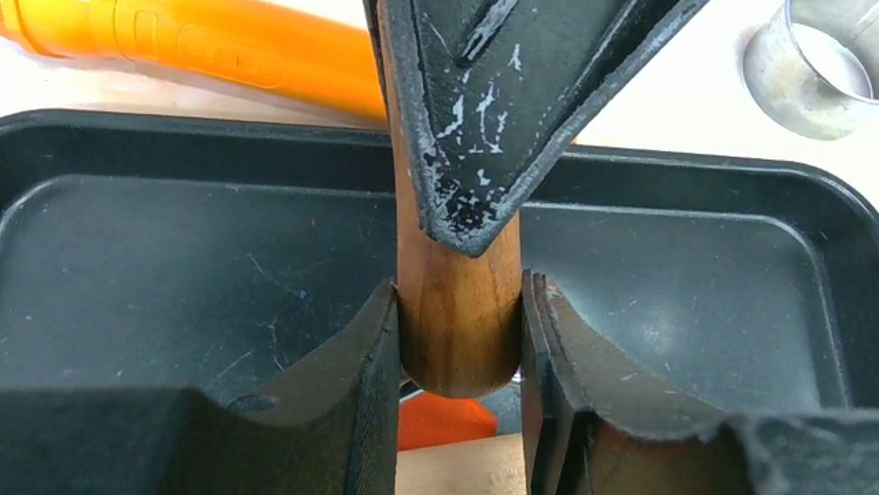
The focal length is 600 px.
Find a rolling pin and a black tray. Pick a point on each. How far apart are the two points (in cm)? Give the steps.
Rolling pin: pixel (459, 292), depth: about 12.2 cm
Black tray: pixel (124, 248), depth: about 21.1 cm
Gap across the image: about 12.2 cm
Depth gap = 21.1 - 12.2 = 8.9 cm
Distance = sqrt(gap across the image^2 + depth gap^2) = sqrt(12.2^2 + 8.9^2) = 15.1 cm
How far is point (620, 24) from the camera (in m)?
0.097
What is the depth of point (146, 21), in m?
0.210
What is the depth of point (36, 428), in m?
0.033
